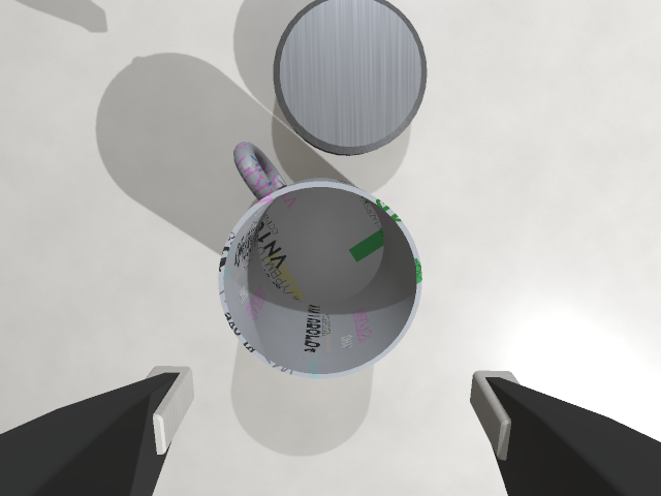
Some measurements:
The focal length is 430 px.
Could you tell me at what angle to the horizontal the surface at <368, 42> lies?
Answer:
0°.
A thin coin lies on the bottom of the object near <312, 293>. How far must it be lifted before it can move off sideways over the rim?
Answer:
9.8 cm.
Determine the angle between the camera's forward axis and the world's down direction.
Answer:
11°.
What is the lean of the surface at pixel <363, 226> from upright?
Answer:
90°.
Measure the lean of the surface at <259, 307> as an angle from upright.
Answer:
0°.
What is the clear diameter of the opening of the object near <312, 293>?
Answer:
8.4 cm.
